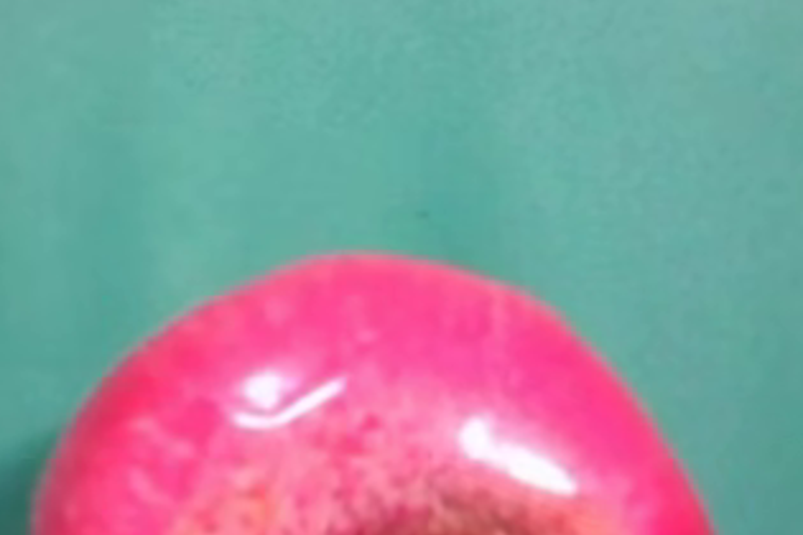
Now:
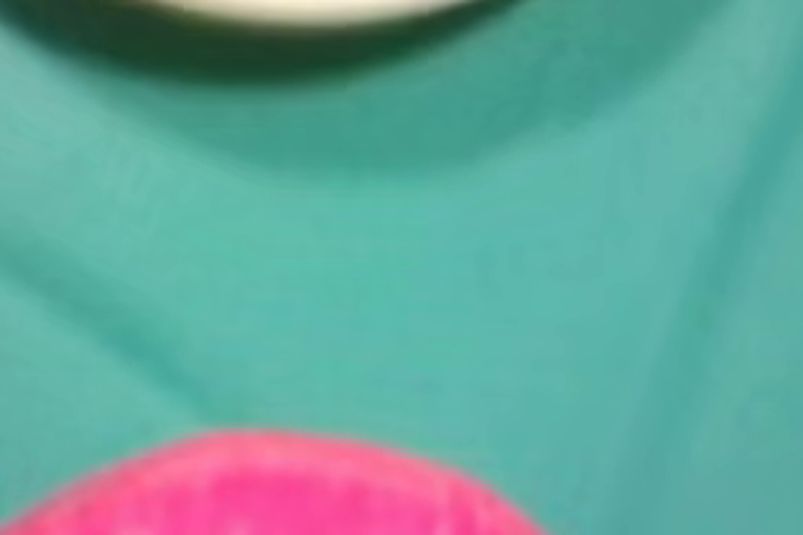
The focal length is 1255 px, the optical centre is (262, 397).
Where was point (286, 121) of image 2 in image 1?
out of view
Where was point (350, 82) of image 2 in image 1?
out of view
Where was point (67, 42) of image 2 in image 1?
out of view
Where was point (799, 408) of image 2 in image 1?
out of view
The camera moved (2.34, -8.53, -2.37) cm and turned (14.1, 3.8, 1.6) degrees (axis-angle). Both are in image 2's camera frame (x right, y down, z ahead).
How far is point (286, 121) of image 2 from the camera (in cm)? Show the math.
Match in image 1: out of view, so can't triangulate
Estimated depth ≈ 25.5 cm
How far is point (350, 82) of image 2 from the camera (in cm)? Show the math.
Match in image 1: out of view, so can't triangulate
Estimated depth ≈ 25.8 cm
